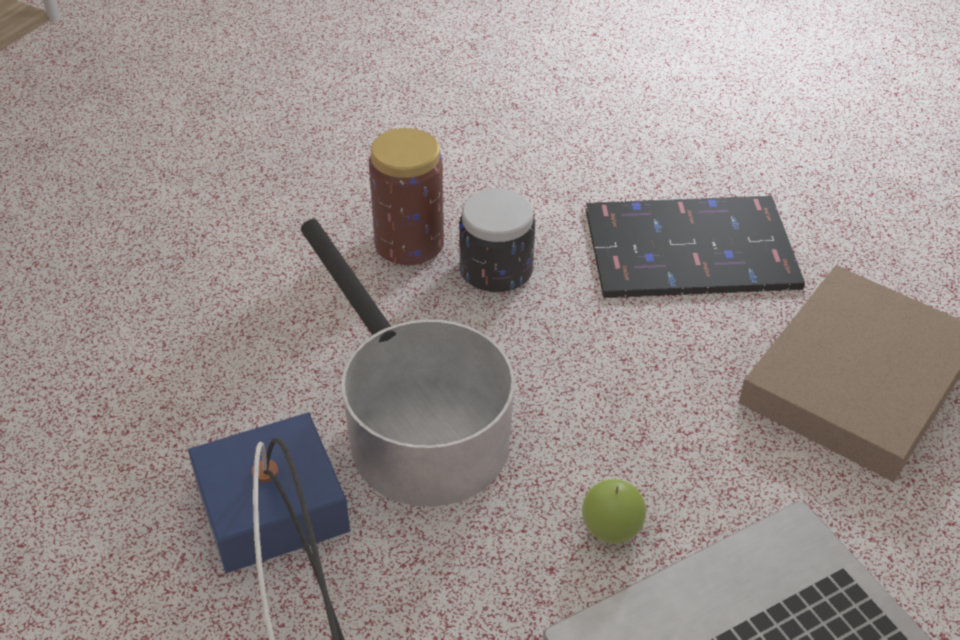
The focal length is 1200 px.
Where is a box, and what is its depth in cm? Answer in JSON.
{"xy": [859, 371], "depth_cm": 126.7}
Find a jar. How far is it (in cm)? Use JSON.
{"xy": [407, 196], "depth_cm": 135.6}
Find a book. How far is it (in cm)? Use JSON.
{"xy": [691, 247], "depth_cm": 144.8}
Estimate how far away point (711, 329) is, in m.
1.365
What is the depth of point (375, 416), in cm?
126.4
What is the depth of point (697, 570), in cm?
112.2
